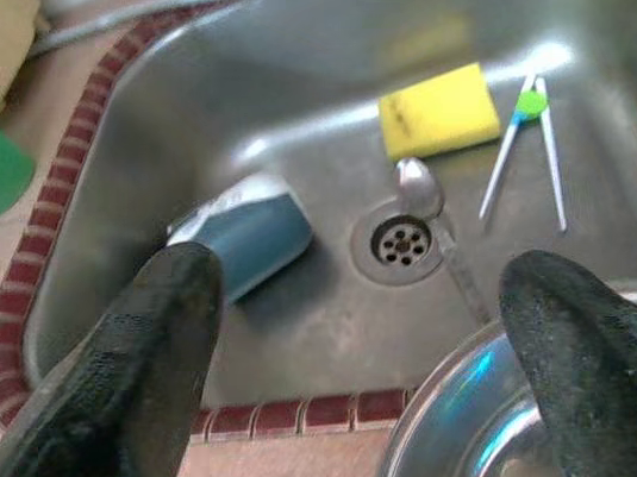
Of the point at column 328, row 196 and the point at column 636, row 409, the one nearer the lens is the point at column 636, row 409.
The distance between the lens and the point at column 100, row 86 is 38 centimeters.
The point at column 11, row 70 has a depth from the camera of 38 centimeters.
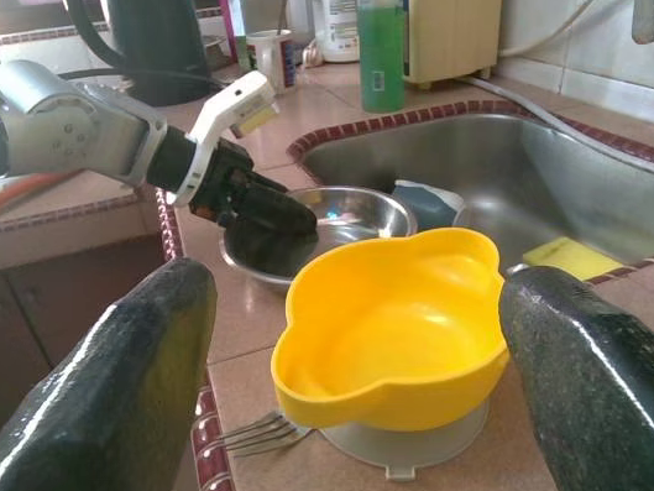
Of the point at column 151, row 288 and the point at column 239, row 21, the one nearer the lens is the point at column 151, row 288.
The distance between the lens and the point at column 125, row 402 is 6 centimeters.
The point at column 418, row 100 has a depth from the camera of 74 centimeters.
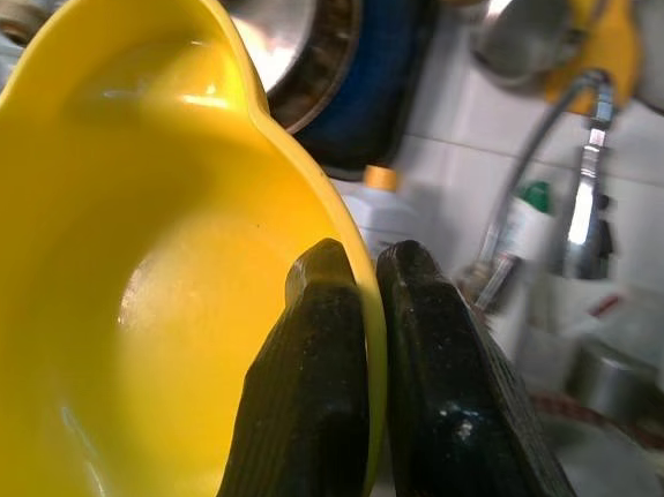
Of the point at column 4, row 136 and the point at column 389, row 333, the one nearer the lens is the point at column 389, row 333.
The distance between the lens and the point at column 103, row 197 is 14 centimeters.
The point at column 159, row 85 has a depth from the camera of 13 centimeters.
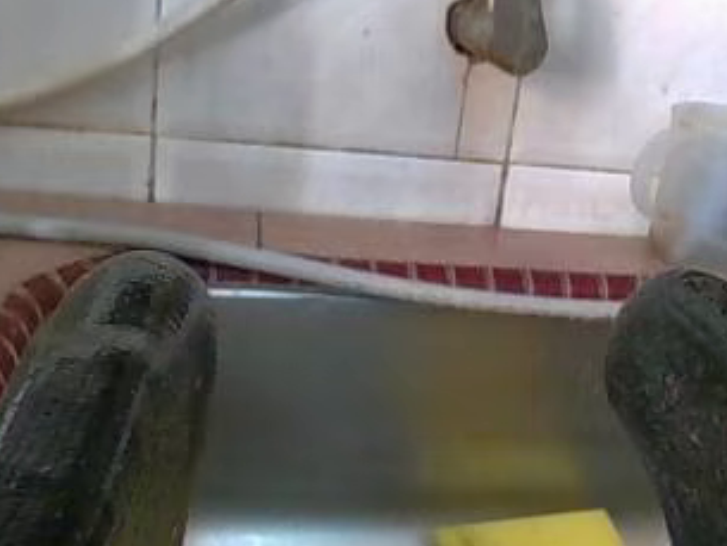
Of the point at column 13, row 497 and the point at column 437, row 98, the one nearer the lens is the point at column 13, row 497.
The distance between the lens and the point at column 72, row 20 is 47 centimeters.
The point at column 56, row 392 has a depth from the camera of 7 centimeters.
